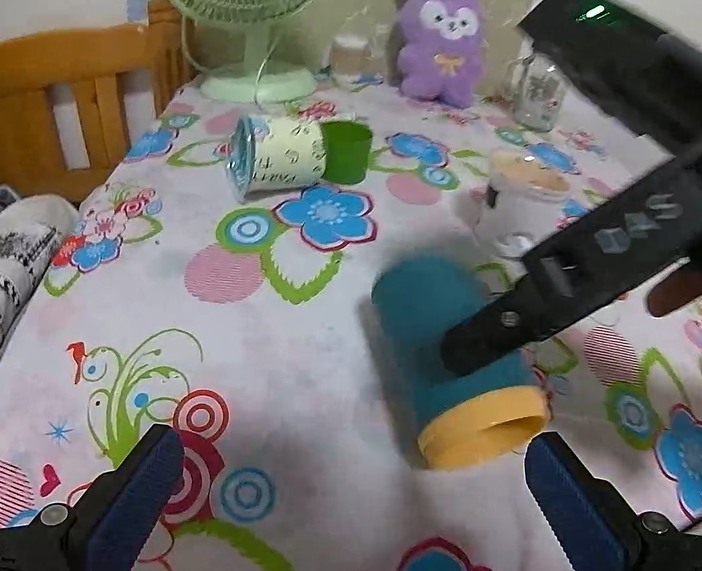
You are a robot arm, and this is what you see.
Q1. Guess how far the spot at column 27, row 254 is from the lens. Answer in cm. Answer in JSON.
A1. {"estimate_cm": 39.4}

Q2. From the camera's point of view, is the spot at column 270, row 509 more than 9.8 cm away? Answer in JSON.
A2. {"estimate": true}

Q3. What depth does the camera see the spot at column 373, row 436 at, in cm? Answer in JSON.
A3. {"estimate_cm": 20.3}

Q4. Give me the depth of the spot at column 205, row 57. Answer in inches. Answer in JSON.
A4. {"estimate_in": 23.4}

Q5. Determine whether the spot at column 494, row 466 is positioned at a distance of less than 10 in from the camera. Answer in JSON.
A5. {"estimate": true}

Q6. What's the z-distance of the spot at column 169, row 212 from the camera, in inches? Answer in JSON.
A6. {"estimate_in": 12.4}

